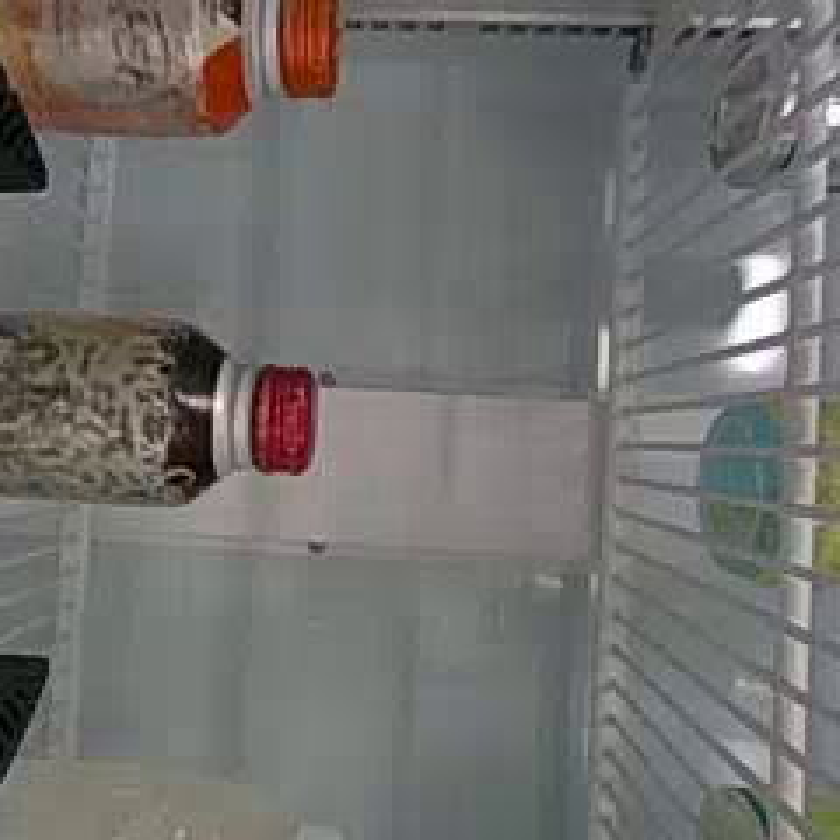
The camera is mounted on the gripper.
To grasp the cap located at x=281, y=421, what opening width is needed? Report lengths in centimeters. around 2.1 centimeters
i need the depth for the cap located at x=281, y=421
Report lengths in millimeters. around 249 millimeters
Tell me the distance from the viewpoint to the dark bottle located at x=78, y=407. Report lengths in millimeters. around 239 millimeters
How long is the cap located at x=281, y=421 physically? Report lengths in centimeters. around 3.5 centimeters
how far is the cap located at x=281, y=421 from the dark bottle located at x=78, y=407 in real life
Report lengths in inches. around 2.5 inches
